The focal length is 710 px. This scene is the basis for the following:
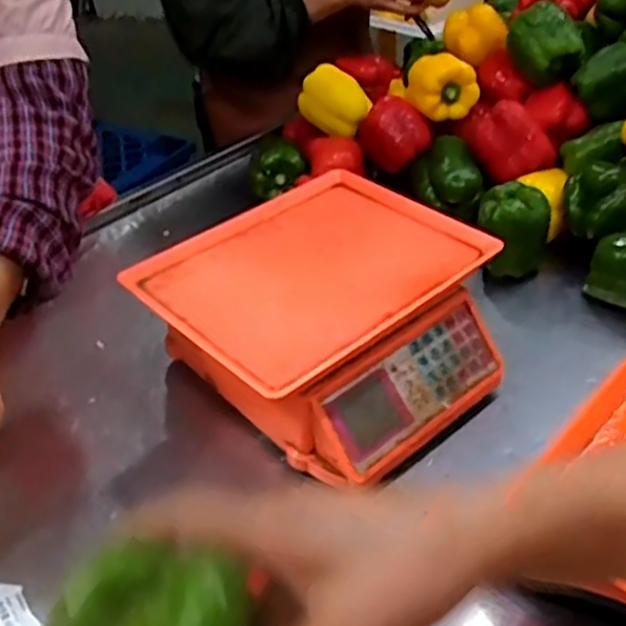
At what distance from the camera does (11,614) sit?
21.57 inches

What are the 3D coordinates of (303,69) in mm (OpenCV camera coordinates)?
(-14, -376, 1093)

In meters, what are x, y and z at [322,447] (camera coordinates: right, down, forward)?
(0.008, 0.115, 0.601)

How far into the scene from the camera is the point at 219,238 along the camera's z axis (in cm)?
72.9

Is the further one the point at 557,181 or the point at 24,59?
the point at 557,181

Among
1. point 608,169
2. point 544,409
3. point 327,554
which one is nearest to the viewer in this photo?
point 327,554

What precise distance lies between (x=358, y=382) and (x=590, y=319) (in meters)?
0.322

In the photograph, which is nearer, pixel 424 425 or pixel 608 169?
pixel 424 425

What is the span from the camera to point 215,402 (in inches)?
27.75

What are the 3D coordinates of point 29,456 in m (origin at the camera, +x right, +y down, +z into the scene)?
(-0.283, 0.143, 0.714)

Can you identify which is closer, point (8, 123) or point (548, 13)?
point (8, 123)

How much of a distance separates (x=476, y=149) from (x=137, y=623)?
2.564 ft

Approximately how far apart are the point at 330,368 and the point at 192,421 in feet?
0.609

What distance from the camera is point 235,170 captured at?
1.043 metres

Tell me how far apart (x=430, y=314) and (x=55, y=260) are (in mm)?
334

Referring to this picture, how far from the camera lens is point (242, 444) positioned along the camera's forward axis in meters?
0.660

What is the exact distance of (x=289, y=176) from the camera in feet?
3.151

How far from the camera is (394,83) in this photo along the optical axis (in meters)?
1.076

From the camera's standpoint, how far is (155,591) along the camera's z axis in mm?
248

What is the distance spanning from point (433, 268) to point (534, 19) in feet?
1.325

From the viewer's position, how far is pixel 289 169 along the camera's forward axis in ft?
3.139

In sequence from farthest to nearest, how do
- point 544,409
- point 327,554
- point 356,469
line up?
1. point 544,409
2. point 356,469
3. point 327,554

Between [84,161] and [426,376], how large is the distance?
1.220 ft
